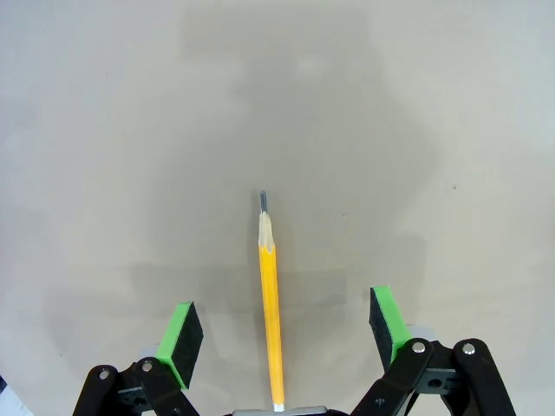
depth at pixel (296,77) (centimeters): 12.2
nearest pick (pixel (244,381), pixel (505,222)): pixel (505,222)
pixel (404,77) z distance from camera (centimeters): 12.0
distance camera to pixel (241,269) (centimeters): 15.4
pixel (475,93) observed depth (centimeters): 12.1
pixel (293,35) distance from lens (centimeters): 11.5
